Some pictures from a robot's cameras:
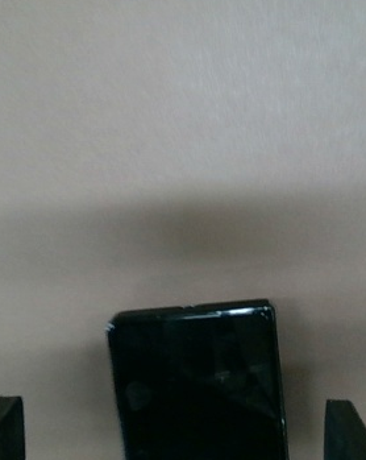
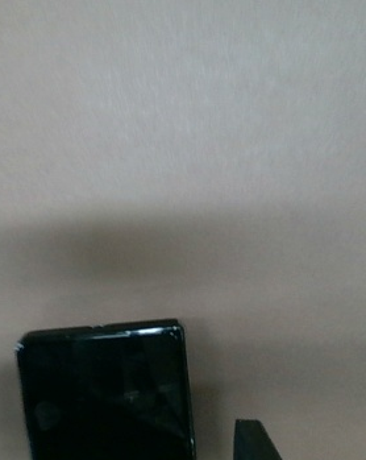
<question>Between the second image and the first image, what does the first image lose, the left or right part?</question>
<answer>Right</answer>
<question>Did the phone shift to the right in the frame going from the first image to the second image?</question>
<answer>No</answer>
